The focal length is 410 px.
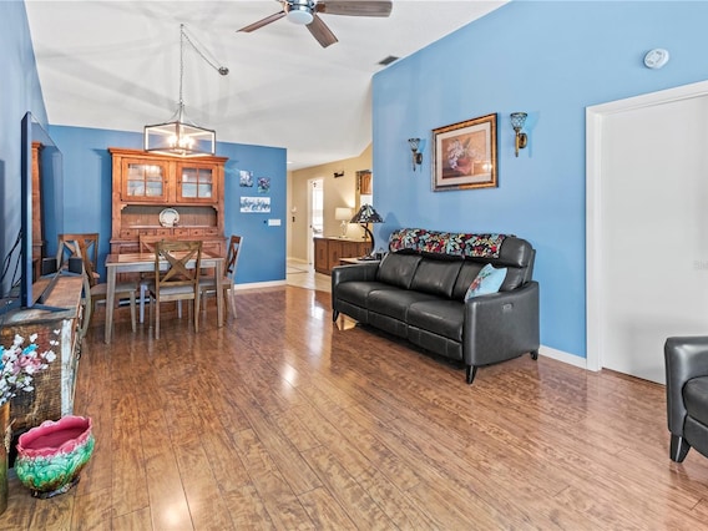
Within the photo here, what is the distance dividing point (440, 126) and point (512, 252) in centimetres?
171

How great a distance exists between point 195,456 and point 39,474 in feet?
2.00

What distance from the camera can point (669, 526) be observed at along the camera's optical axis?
5.07 feet

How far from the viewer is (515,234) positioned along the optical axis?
368cm

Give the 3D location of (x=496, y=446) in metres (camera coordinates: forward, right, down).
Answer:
(2.07, 0.71, 0.91)

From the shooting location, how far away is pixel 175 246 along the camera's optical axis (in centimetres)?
379

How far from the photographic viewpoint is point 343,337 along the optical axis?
13.1 feet

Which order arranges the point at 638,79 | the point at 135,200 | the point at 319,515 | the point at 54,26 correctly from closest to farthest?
the point at 319,515 < the point at 638,79 < the point at 54,26 < the point at 135,200

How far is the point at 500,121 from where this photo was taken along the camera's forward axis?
12.3 ft

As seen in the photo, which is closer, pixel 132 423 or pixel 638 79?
pixel 132 423

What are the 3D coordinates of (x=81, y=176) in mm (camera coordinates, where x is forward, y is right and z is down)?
(5677, -3869, -1265)

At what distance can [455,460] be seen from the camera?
1950 millimetres

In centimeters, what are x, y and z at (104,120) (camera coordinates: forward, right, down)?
(556, -347, -201)

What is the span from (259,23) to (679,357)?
10.6 ft

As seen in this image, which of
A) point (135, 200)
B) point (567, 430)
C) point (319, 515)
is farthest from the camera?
point (135, 200)

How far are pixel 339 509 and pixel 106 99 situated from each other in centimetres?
550

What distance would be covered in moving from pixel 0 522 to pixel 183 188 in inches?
210

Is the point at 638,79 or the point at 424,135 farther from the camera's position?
the point at 424,135

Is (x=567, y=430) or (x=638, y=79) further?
(x=638, y=79)

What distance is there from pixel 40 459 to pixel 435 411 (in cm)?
193

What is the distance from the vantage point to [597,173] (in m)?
3.09

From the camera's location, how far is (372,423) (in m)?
2.30

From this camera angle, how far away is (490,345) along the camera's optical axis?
292cm
